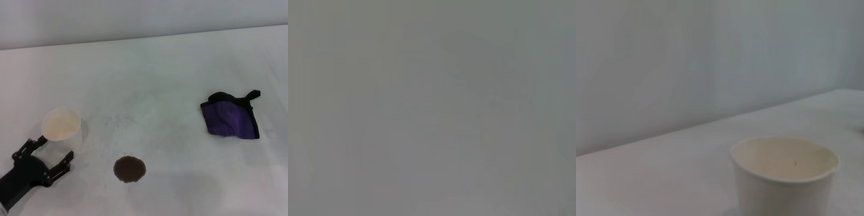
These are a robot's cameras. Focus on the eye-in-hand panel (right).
how far is the spot at (776, 105) from the spot at (740, 138) in real life
Reply in plain English. A string stretched from the spot at (740, 138) to the spot at (776, 105) would measure 26.9 centimeters.
Depth reading at the spot at (697, 143)? Reply in plain English. The camera's distance to the spot at (697, 143) comes out to 45.4 centimeters.
Compare the depth of the spot at (715, 84) and the spot at (776, 105); which is closer to the camera? Reply in plain English. Between the spot at (776, 105) and the spot at (715, 84), the nearer to the camera turns out to be the spot at (715, 84).
The spot at (658, 170) or the pale wall at (710, 59): which one is nearer the camera? Reply in plain English. When the spot at (658, 170) and the pale wall at (710, 59) are compared by distance to the camera, the closer is the spot at (658, 170).
The spot at (702, 109): more than 30 centimeters from the lens or not? yes
I want the one farther from the camera, the spot at (740, 138) or the spot at (585, 173). Reply in plain English. Of the spot at (740, 138) and the spot at (585, 173), the one farther from the camera is the spot at (740, 138).
